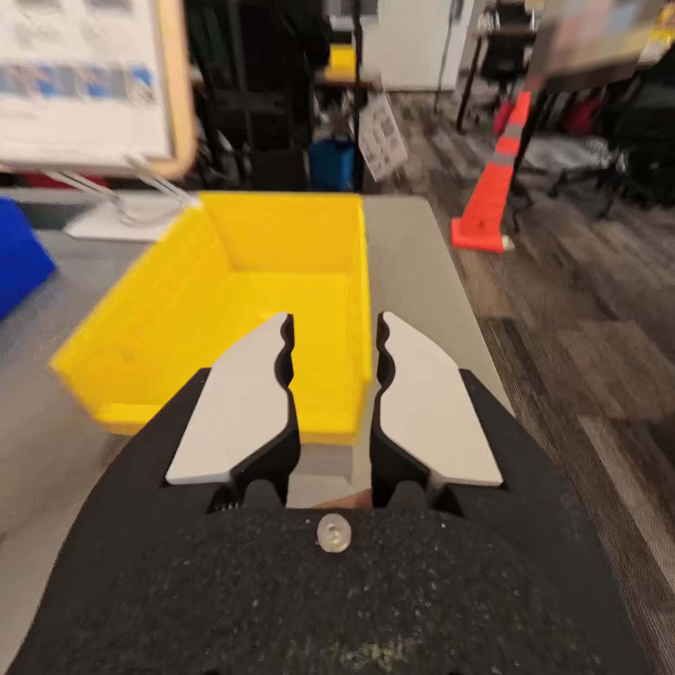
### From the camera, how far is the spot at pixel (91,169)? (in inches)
Around 15.3 in.

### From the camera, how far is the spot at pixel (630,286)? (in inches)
Around 59.1 in.

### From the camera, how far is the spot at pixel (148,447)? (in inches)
Around 2.6 in.

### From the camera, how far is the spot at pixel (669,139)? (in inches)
Around 69.2 in.

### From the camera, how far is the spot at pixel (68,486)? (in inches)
Around 9.2 in.

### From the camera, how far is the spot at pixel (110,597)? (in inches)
Around 1.7 in.

